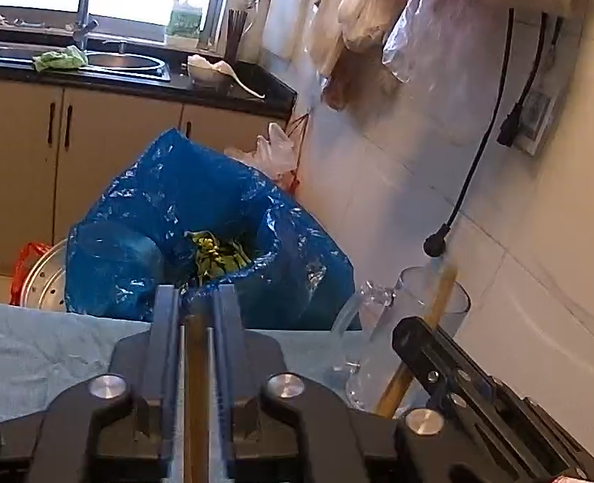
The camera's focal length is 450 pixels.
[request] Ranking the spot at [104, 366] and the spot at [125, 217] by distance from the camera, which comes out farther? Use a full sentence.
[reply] Out of the spot at [104, 366] and the spot at [125, 217], the one further from the camera is the spot at [125, 217].
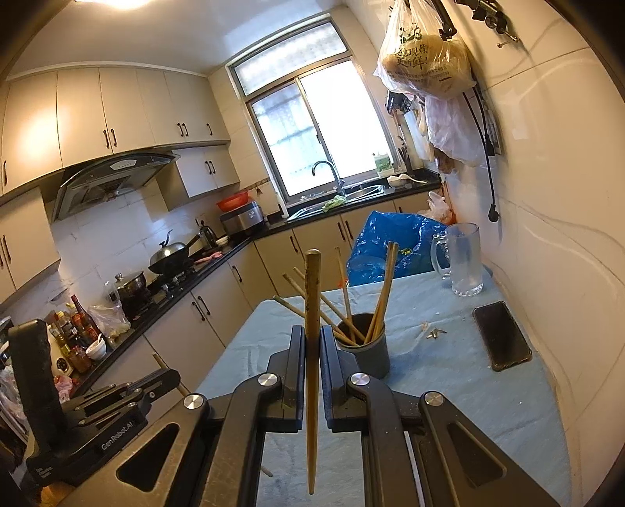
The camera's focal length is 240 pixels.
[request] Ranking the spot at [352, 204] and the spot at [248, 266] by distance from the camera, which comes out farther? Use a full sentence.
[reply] Out of the spot at [352, 204] and the spot at [248, 266], the one further from the camera is the spot at [248, 266].
